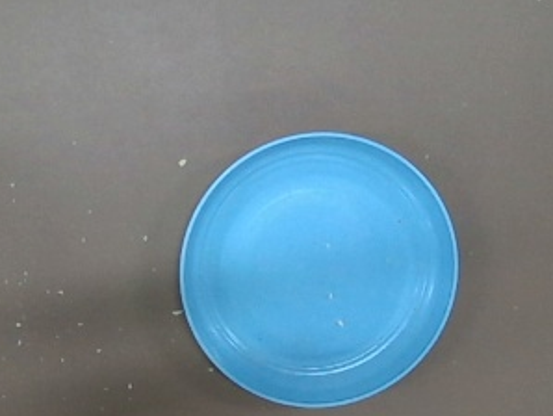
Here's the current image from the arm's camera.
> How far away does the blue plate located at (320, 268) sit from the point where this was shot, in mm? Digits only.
536
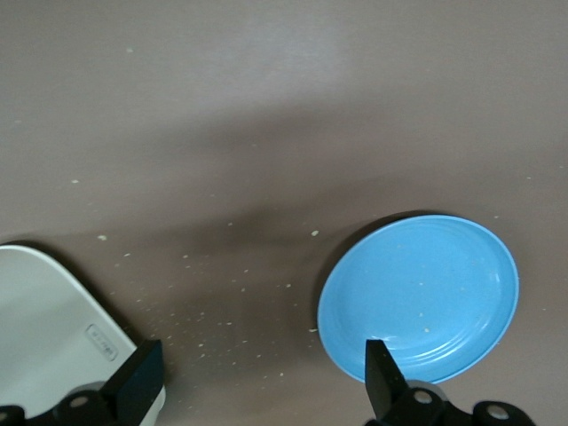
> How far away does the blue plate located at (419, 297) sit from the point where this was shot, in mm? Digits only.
352
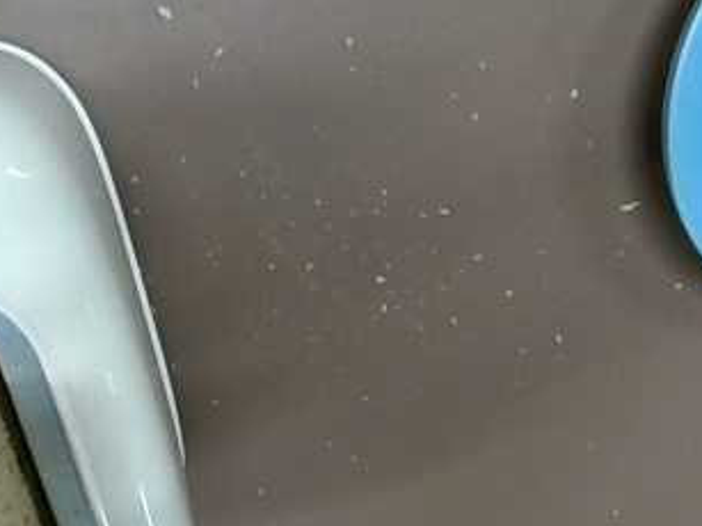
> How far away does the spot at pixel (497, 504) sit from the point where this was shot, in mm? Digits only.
457
